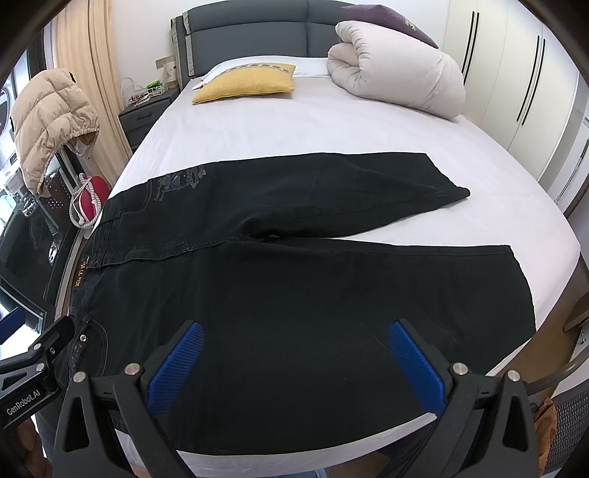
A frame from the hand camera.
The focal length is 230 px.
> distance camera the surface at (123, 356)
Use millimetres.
194
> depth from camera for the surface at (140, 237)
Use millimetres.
296
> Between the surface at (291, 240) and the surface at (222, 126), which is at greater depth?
surface at (222, 126)
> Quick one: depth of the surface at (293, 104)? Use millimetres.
742
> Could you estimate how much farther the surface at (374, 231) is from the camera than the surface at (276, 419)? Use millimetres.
163
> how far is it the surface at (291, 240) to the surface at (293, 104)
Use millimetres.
700
